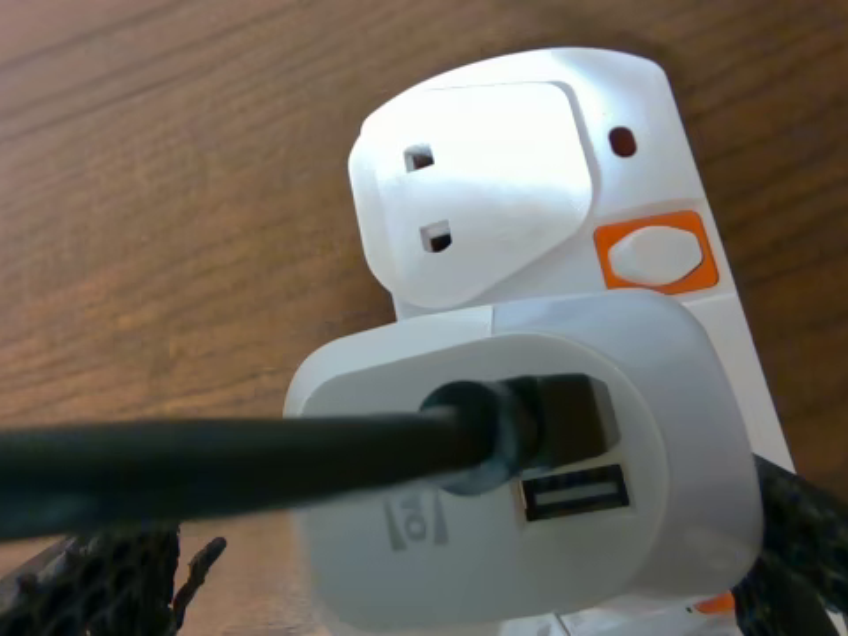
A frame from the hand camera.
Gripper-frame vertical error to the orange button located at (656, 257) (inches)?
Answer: Up by 1.4 inches.
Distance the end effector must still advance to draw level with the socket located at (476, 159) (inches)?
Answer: 1.8 inches.
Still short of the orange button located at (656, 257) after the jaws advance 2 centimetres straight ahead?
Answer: Yes.
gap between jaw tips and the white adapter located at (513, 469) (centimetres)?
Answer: 5.8 centimetres.
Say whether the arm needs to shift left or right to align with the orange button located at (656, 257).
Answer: Right.
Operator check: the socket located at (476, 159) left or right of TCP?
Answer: Right.
